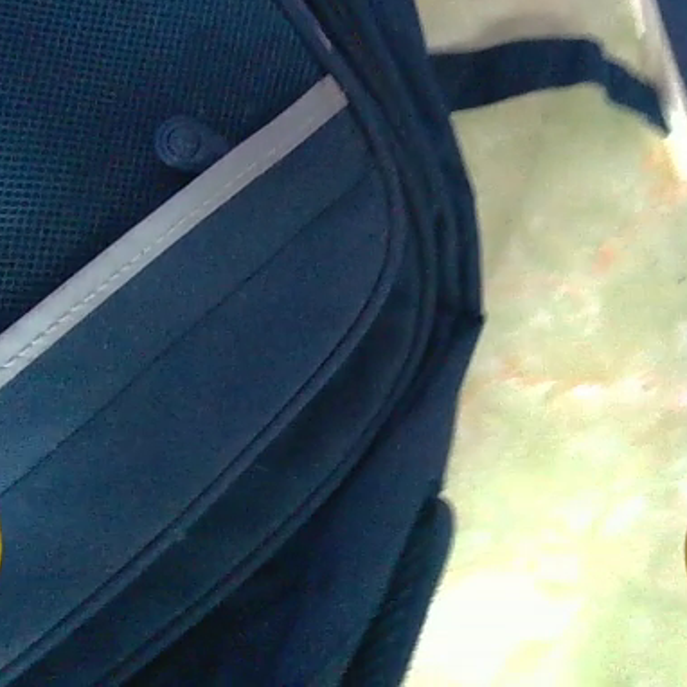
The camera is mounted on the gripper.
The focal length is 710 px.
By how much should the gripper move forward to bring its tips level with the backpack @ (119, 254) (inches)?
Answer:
3.3
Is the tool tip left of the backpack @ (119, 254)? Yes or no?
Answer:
No
